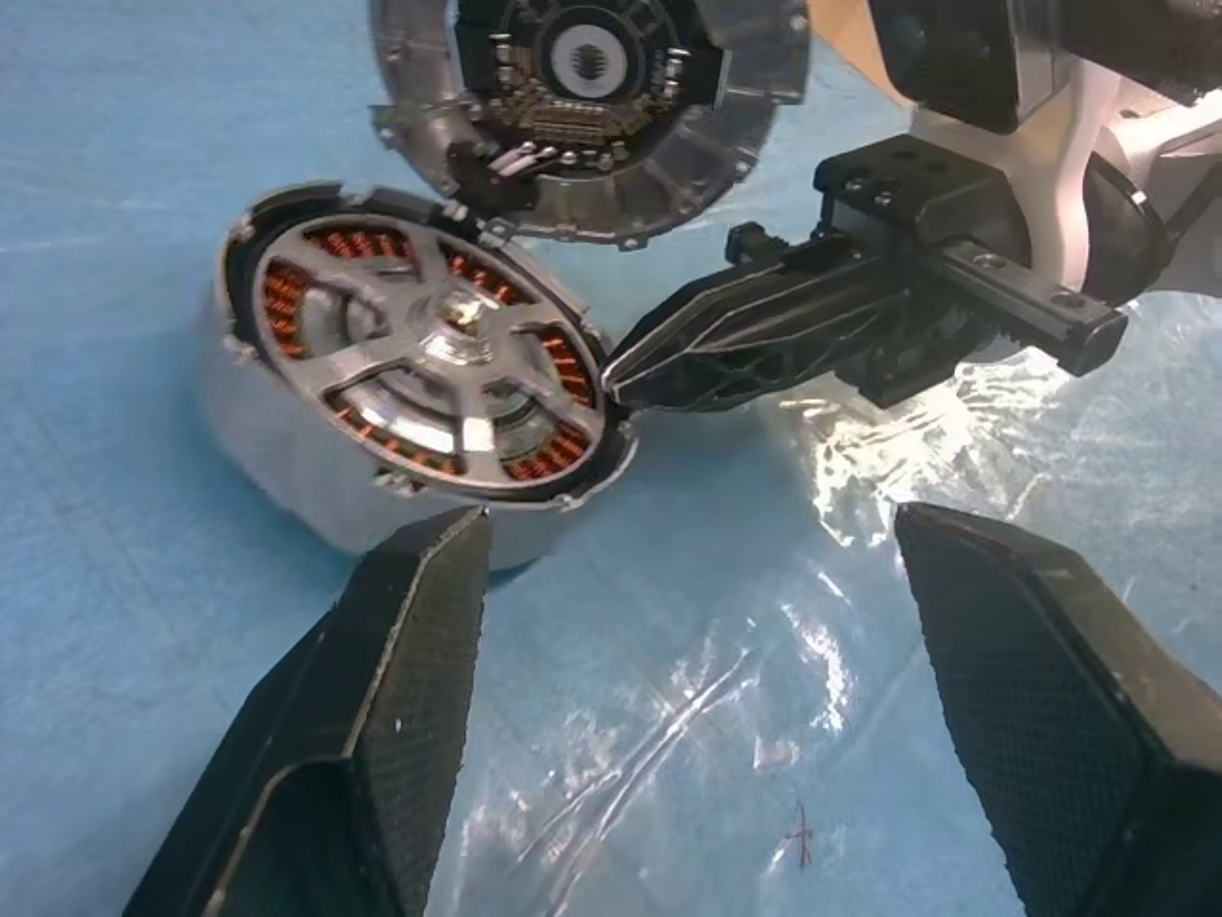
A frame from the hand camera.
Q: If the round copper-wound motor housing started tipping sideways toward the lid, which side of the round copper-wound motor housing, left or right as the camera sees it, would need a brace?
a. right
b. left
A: a.
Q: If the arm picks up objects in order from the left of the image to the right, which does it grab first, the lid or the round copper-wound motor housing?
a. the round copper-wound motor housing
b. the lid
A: a.
